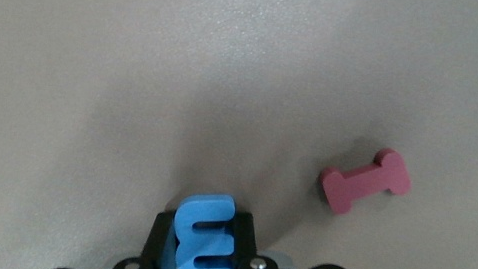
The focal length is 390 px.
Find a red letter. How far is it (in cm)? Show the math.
Pixel: (365, 179)
Edge pixels: (323, 194), (406, 167)
Size in the image = sqrt((406 - 323)^2 + (194 - 167)^2) = 87 px
Physical size: about 3.3 cm
Distance = focal length * physical size / size in the image = 390 * 3.3 / 87 = 14.8 cm
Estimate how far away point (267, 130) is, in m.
0.154
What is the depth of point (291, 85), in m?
0.153
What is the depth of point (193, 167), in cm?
15.6
